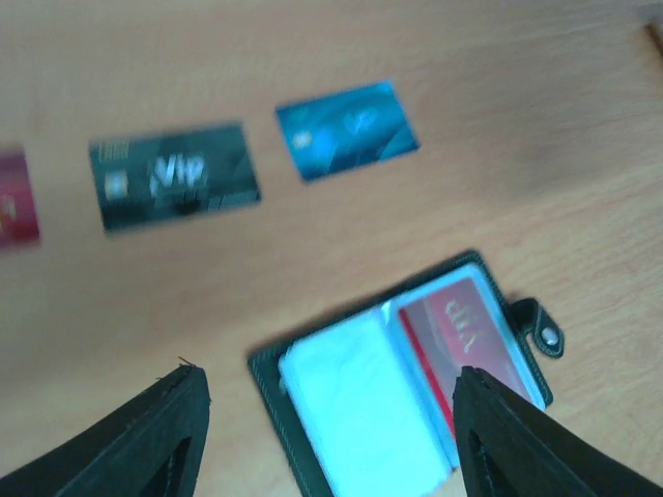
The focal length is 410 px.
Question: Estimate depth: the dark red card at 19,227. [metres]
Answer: 0.20m

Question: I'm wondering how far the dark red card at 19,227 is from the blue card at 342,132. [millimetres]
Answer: 184mm

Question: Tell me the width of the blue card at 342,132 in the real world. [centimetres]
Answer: 5cm

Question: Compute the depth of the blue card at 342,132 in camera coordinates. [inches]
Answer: 10in

